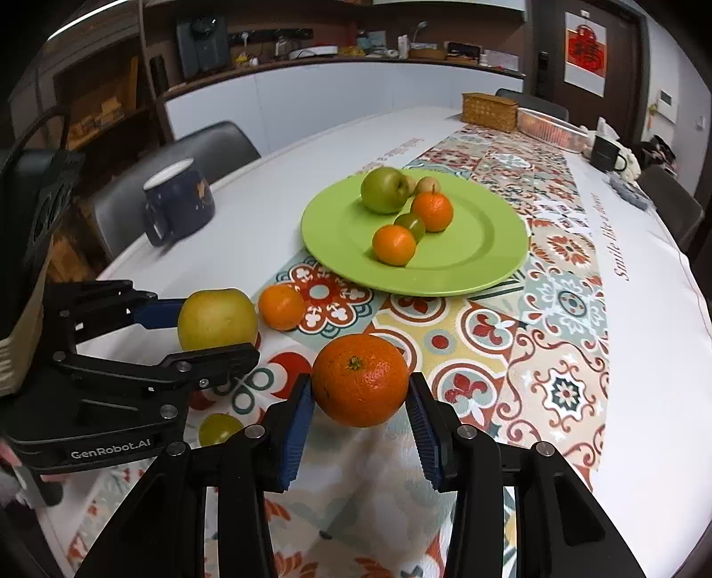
If the robot pushed the small orange at pixel [394, 243] sideways toward the black mug at pixel [179, 205], would it push to the right or left, as seen by the camera? Return JSON.
Answer: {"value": "left"}
Two boxes are each made to snugly fit one item, the black mug at pixel [179, 205] or the small orange at pixel [394, 243]. Which box is made for the black mug at pixel [179, 205], the bigger box or the smaller box? Return JSON.
Answer: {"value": "the bigger box"}
Moving the center of a region of interest from the black mug at pixel [179, 205] over to the small orange at pixel [394, 243], is the horizontal move to the right or left? Return JSON.
Answer: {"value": "right"}
The woven box at pixel [488, 111] sits toward which compass direction, west or east, if this photo was taken with the camera level and looking north? Return JSON.
Answer: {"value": "east"}
Is the woven box at pixel [488, 111]'s pixel x-coordinate greater than half the image width? Return JSON.
Answer: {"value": "yes"}
Which one is the better candidate to cover up the other by being placed over it, the black mug at pixel [179, 205] or the small orange at pixel [394, 243]? Return JSON.
Answer: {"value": "the black mug"}
